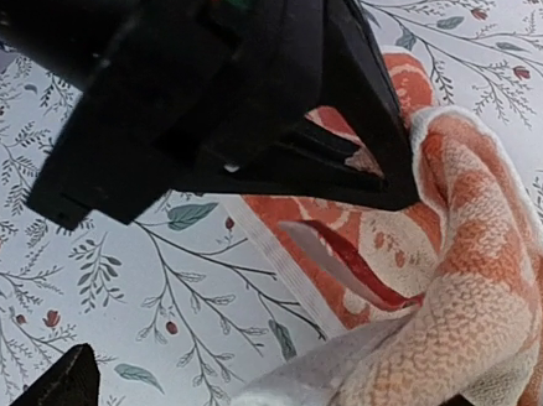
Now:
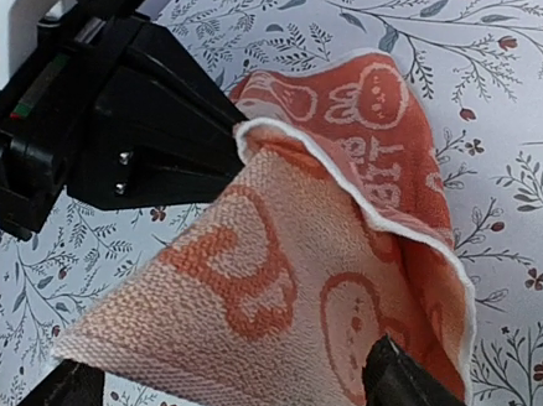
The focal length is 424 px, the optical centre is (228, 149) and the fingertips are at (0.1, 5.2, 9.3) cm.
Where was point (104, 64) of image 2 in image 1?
out of view
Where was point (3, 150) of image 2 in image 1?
[222, 61]
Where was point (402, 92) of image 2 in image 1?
[433, 100]
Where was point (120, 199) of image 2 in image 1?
[224, 179]
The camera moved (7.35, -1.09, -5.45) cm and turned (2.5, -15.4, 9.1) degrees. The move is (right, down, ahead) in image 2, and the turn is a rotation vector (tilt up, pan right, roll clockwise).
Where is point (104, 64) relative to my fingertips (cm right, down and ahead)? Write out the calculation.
Match in image 1: out of view, so can't triangulate
Estimated depth ≈ 12.8 cm
Right of the camera ≈ -3.9 cm
Down from the camera ≈ -2.7 cm
From the fingertips = (right, down, depth) - fingertips = (-3.9, -2.7, 12.8) - (0.1, 5.2, 9.3) = (-4.0, -7.9, 3.5) cm
Between the fingers? no
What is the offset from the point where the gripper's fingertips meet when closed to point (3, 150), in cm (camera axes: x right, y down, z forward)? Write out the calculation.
Match in image 1: (222, 61)
Lens distortion: too large to triangulate
Estimated depth ≈ 10.4 cm
Right of the camera ≈ -6.1 cm
Down from the camera ≈ 0.0 cm
From the fingertips = (right, down, depth) - fingertips = (-6.1, 0.0, 10.4) - (0.1, 5.2, 9.3) = (-6.2, -5.2, 1.1) cm
Between the fingers? no
